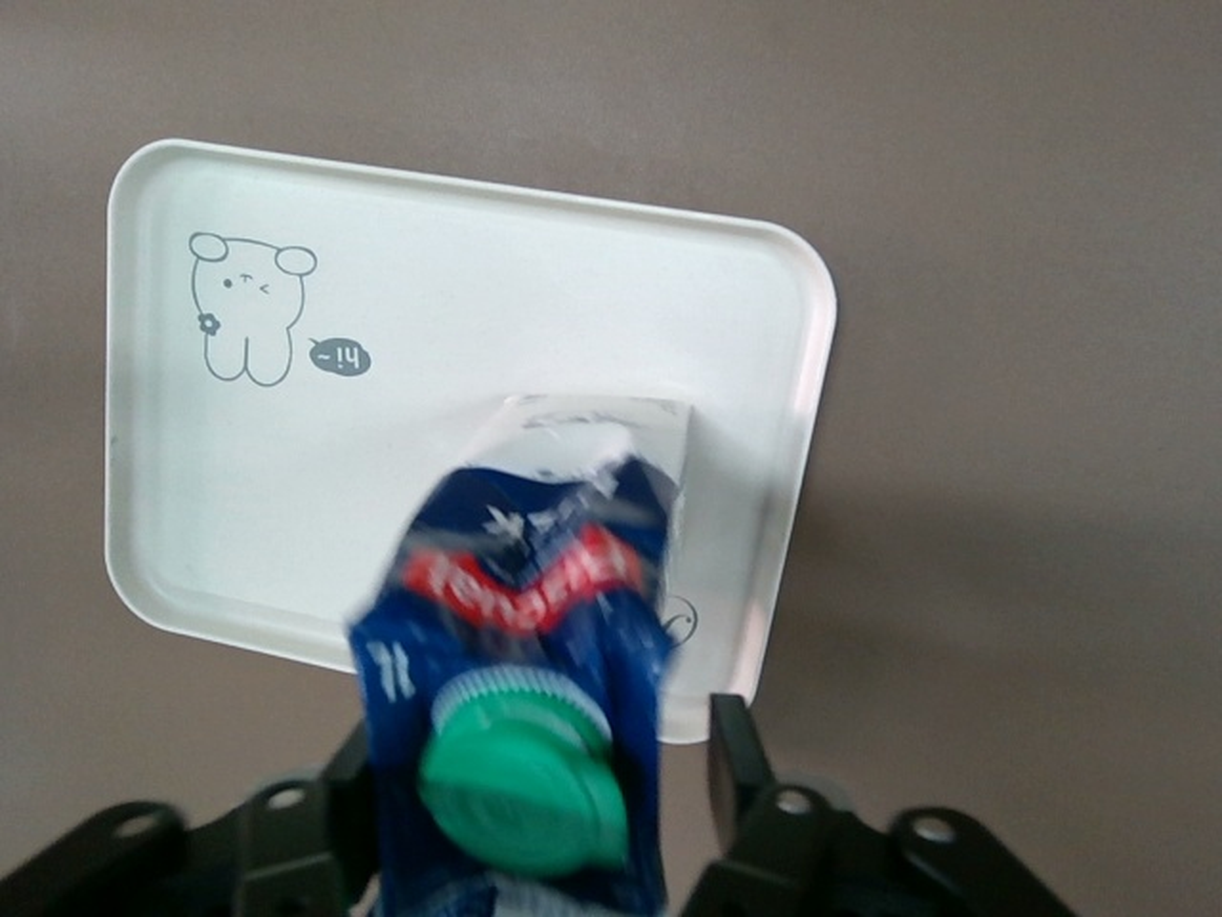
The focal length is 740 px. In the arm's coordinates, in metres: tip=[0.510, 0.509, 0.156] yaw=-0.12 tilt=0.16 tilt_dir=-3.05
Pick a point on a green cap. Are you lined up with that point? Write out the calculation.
Green cap: at (526, 791)
Where the gripper would land: (567, 730)
Offset right in the picture ≈ 0.007 m (measured parallel to the ground, though from here the point appears left of the landing spot)
Offset up in the picture ≈ 0.020 m (measured parallel to the ground, though from here the point appears below the landing spot)
Picture right, in the arm's axes = (cos(yaw), sin(yaw)) = (cos(-0.12), sin(-0.12)) = (0.993, -0.120)
Picture up, in the arm's axes = (-sin(yaw), cos(yaw)) = (0.120, 0.993)
Move = offset right × picture right + offset up × picture up = 0.007 × (0.993, -0.120) + 0.020 × (0.120, 0.993) = (0.009, 0.019) m
Target = tip + move = (0.510, 0.509) + (0.009, 0.019) = (0.519, 0.528) m
Length of the move = √(0.009² + 0.019²) = 0.021 m
Lined up (within 0.02 m)? 0.021 ≥ 0.02, so no
